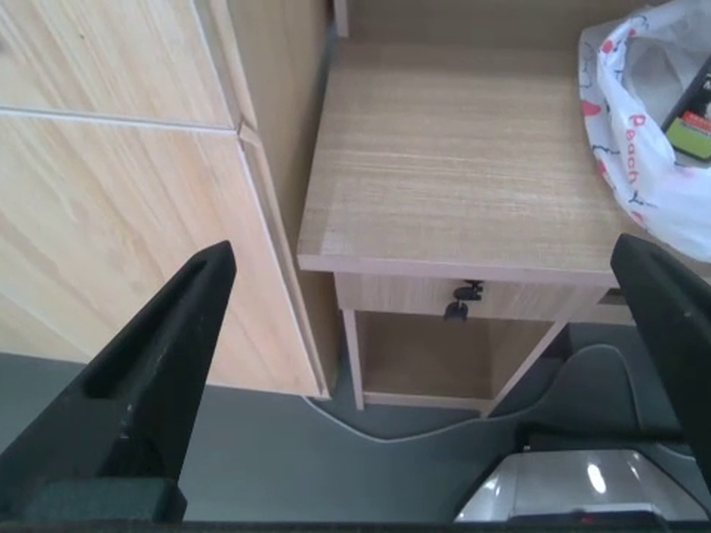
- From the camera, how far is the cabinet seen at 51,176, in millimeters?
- 472 mm.
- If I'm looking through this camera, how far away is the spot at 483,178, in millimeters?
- 502 mm.
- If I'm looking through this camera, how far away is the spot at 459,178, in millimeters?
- 502 mm.
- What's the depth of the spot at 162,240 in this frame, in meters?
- 0.546 m.
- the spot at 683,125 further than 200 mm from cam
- Yep.
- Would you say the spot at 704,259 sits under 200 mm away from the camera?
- Nope.
